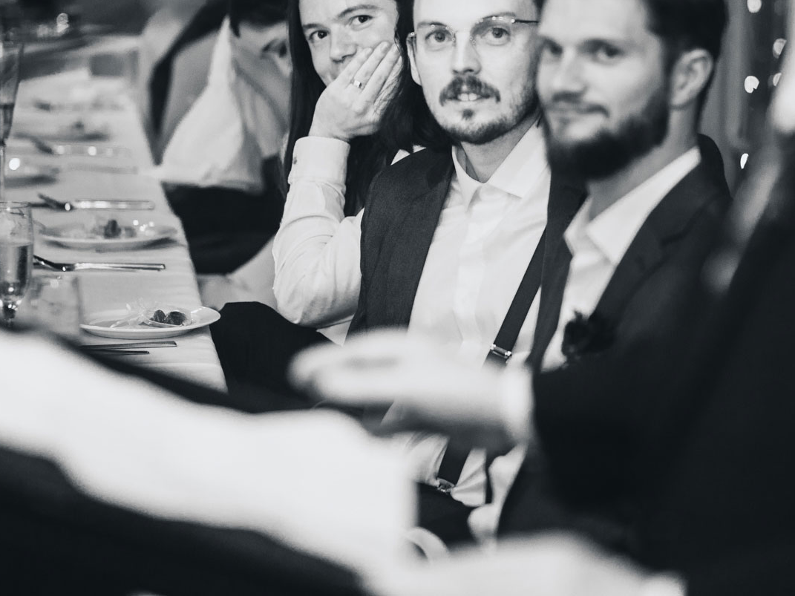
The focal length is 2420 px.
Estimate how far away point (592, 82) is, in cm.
302.5
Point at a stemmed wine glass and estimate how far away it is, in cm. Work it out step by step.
Location: (1, 97)
Edge pixels: (1, 41), (2, 200)
Apparent size = √((2 - 1)² + (200 - 41)²) = 159 px
Actual size ≈ 30.3 cm
Depth = focal length × actual size / apparent size = 2420 × 30.3 / 159 = 461.2 cm
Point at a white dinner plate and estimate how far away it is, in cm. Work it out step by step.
Location: (145, 329)
Edge pixels: (81, 327), (216, 318)
Apparent size = √((216 - 81)² + (327 - 318)²) = 135 px
Actual size ≈ 19.4 cm
Depth = focal length × actual size / apparent size = 2420 × 19.4 / 135 = 347.8 cm
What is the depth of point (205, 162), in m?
5.340
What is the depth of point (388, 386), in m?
2.417
